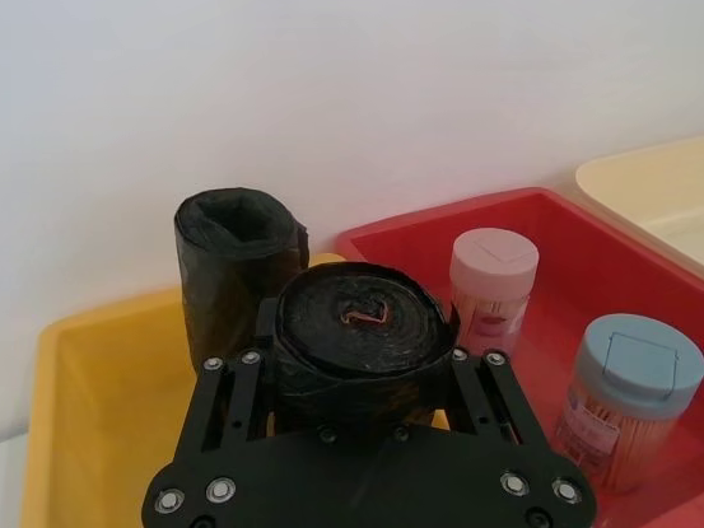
Q1. From where this photo was taken, how far away is pixel [158, 330], in m? Leave out the unit.
A1. 0.287

Q2. Guess how far pixel [619, 260] is from the lens. Answer in m. Leave out the unit.
A2. 0.338

Q3. At what distance from the camera does pixel [267, 387] appear, in m? Leave out the unit.
A3. 0.148

Q4. Can you tell how far pixel [534, 355] is from the camera, in m? Leave out the unit.
A4. 0.352

Q5. Need depth of pixel [88, 465] from the camera. Answer in m. Leave out the unit.
A5. 0.257

Q6. distance pixel [274, 183] and pixel [534, 355]
Answer in m. Leave out the unit.
A6. 0.213

